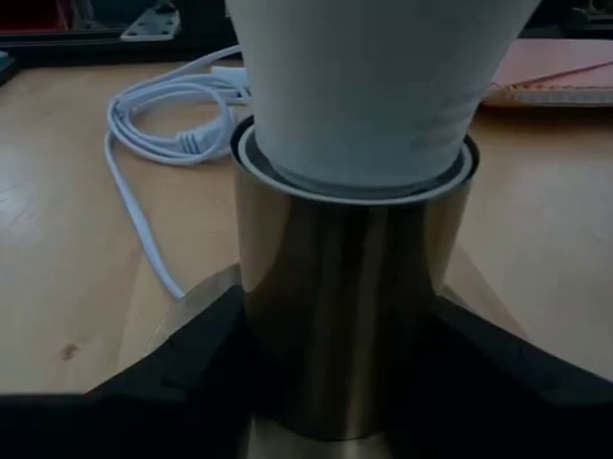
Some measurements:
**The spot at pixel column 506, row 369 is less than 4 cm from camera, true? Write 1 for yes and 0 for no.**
0

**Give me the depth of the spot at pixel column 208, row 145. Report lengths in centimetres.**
24.0

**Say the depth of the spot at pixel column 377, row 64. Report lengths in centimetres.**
5.1

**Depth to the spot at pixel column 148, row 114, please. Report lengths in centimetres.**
29.4

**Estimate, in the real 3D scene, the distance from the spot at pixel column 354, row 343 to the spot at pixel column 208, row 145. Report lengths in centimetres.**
19.1

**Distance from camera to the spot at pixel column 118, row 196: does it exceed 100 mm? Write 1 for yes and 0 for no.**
1

